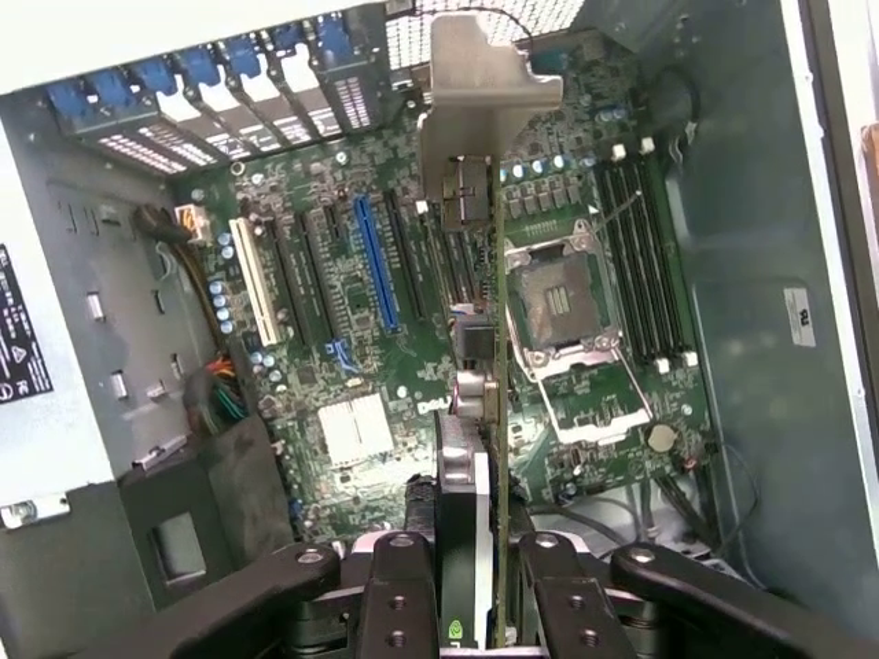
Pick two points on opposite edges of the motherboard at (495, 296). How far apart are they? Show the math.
True span ≈ 31.2 cm
Opposite edges: (243, 380), (673, 238)
Apparent span = √((673 − 243)² + (380 − 238)²) = 453 px
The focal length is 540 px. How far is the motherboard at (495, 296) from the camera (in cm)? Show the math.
Distance from the camera = focal length × true span / apparent span = 540 × 31.2 / 453 = 37.2 cm
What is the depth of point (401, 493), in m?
0.39
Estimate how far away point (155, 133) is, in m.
0.28
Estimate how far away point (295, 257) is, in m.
0.37
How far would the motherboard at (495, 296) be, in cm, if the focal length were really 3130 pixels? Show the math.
Distance from the camera = focal length × true span / apparent span = 3130 × 31.2 / 453 = 215.6 cm
